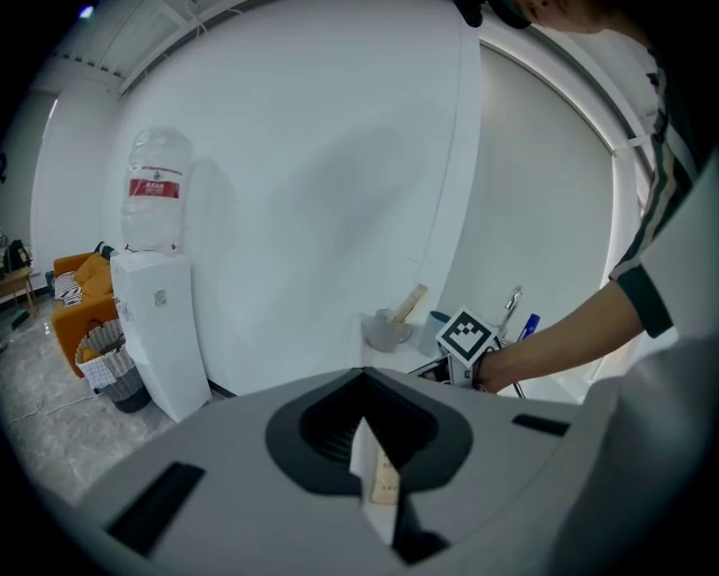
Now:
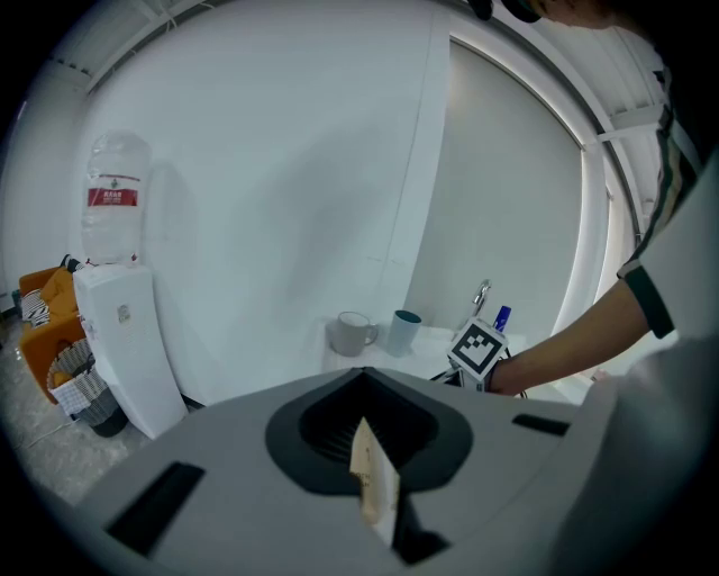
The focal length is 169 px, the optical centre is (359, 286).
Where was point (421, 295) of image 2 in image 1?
[457, 297]
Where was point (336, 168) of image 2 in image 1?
[376, 170]
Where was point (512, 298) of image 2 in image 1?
[544, 306]
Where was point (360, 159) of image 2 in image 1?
[399, 162]
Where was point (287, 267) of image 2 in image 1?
[326, 264]
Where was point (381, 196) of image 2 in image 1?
[420, 198]
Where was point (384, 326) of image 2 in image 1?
[418, 326]
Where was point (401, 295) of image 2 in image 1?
[435, 296]
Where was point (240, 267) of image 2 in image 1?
[281, 262]
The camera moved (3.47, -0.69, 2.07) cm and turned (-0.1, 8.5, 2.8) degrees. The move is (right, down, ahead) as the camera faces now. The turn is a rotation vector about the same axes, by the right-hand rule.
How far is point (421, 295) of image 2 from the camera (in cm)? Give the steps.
In image 1: (457, 297)
Lens distortion: small
Corrected for the turn = (457, 297) rotated by (0.1, -8.5, -2.8) degrees = (426, 292)
Parallax in x = 426 - 421 = 5 px, too small to triangulate
Estimated depth: about 68.9 cm
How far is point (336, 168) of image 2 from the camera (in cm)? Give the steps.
In image 1: (376, 170)
Lens distortion: too large to triangulate
Estimated depth: about 42.9 cm
